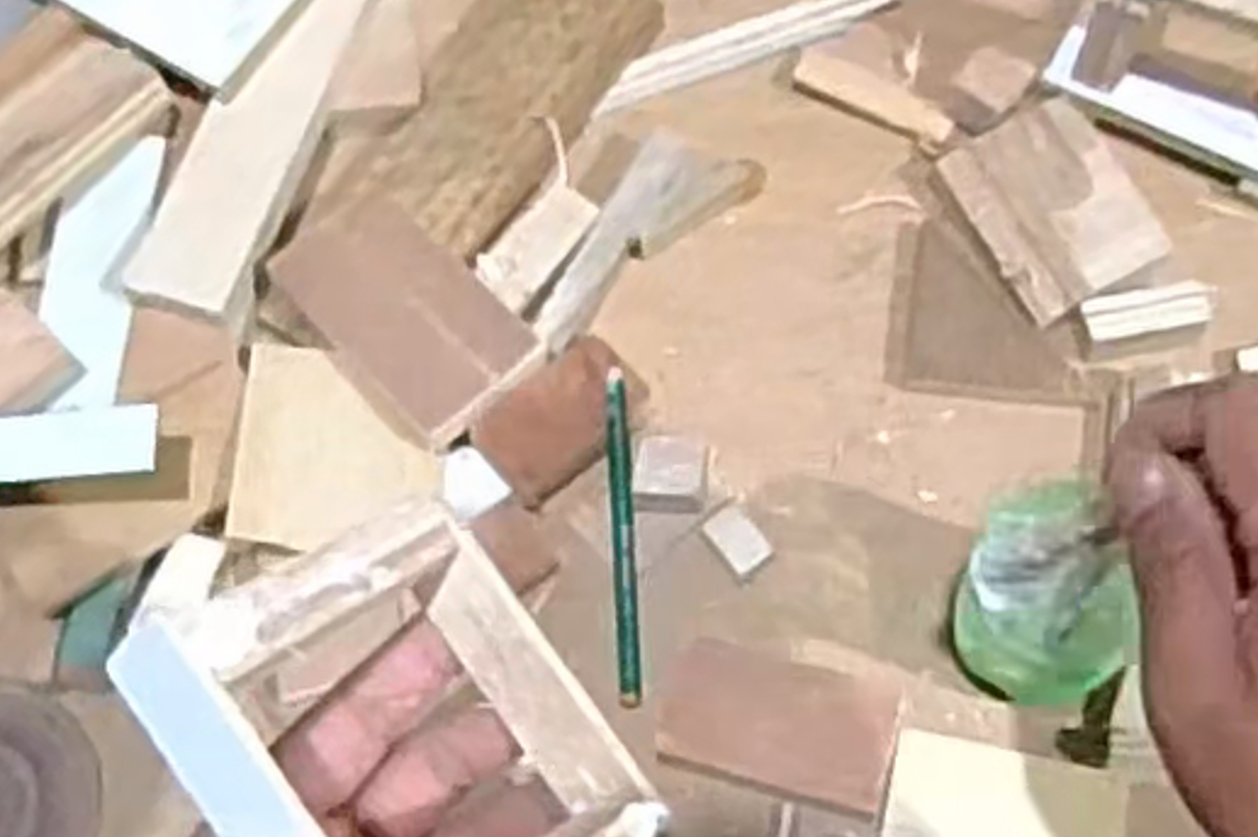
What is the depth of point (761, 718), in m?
0.510
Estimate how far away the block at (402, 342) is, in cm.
54.7
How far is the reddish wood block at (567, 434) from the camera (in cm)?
54.8
